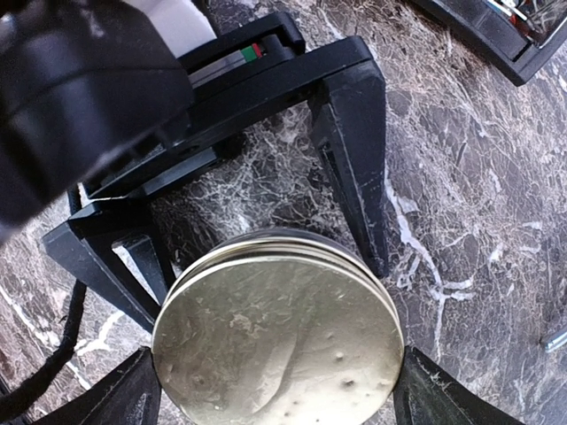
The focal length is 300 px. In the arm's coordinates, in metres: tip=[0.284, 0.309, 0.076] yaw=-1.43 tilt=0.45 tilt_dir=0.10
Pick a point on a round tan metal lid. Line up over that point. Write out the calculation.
Round tan metal lid: pixel (278, 340)
Where the gripper would land: (276, 367)
Offset right in the picture ≈ 0.000 m
Offset up in the picture ≈ 0.014 m
Picture right, in the arm's axes = (cos(yaw), sin(yaw)) = (cos(-1.43), sin(-1.43)) = (0.140, -0.990)
Picture up, in the arm's axes = (-sin(yaw), cos(yaw)) = (0.990, 0.140)
Move = offset right · picture right + offset up · picture up = 0.000 · (0.140, -0.990) + 0.014 · (0.990, 0.140) = (0.014, 0.002) m
New position = tip + move = (0.284, 0.309) + (0.014, 0.002) = (0.298, 0.311) m
Distance to move = √(0.014² + 0.002²) = 0.014 m
Lined up to begin with (within 0.02 m)? 0.014 < 0.02, so yes
